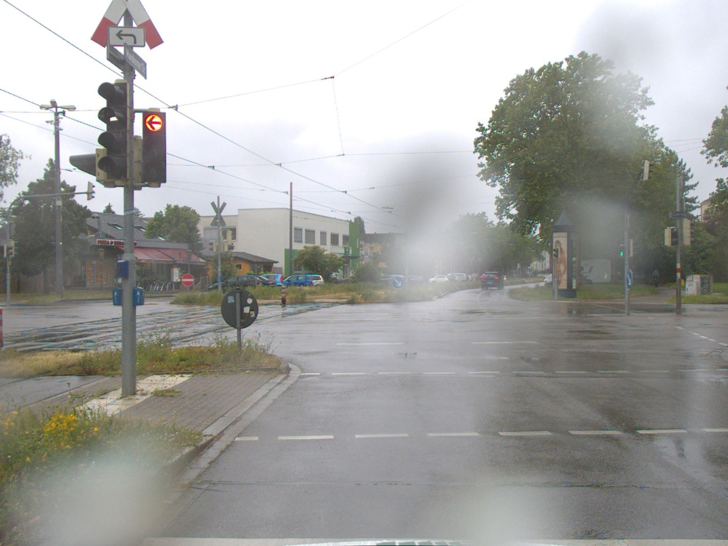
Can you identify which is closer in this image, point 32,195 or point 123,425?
point 123,425

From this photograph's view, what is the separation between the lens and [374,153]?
35.8 meters

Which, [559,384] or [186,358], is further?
[186,358]

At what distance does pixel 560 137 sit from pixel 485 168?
7.65 m

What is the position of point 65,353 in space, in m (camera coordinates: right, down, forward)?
(-5.29, 1.37, 13.29)

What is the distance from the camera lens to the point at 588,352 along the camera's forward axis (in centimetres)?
1385

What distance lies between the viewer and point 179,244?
67.6 metres

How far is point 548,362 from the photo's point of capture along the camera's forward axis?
12.3 m

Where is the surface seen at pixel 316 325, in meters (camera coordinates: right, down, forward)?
(-1.27, 1.36, 20.08)

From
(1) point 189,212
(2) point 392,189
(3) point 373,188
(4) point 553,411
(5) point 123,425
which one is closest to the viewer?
(5) point 123,425

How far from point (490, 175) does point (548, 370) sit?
42826mm

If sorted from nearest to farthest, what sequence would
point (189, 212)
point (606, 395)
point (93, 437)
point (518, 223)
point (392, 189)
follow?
1. point (93, 437)
2. point (606, 395)
3. point (392, 189)
4. point (518, 223)
5. point (189, 212)

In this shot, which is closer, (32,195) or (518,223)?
(32,195)

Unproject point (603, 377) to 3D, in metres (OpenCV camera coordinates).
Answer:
(3.47, 1.45, 10.54)

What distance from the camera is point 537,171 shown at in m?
48.9

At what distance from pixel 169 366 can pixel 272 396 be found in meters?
2.71

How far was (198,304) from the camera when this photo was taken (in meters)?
34.0

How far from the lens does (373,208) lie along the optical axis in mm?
35959

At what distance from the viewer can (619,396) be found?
8875 mm

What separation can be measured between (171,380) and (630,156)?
4263 cm

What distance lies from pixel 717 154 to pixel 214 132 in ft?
125

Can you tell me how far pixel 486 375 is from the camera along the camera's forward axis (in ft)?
35.1

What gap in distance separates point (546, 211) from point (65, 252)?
1345 inches
